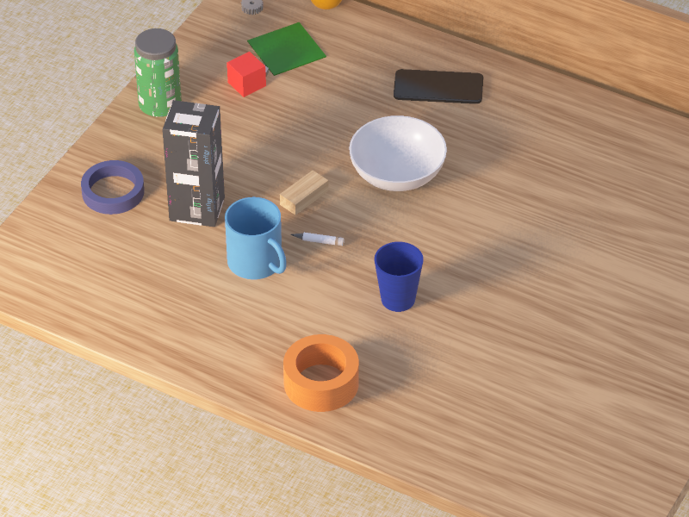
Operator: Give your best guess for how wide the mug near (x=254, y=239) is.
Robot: 0.08m
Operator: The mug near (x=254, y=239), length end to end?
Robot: 0.13m
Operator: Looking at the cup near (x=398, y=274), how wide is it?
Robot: 0.06m
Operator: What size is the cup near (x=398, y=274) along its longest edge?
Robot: 0.11m
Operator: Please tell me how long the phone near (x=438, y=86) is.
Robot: 0.15m
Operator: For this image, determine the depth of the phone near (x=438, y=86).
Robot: 4.36m
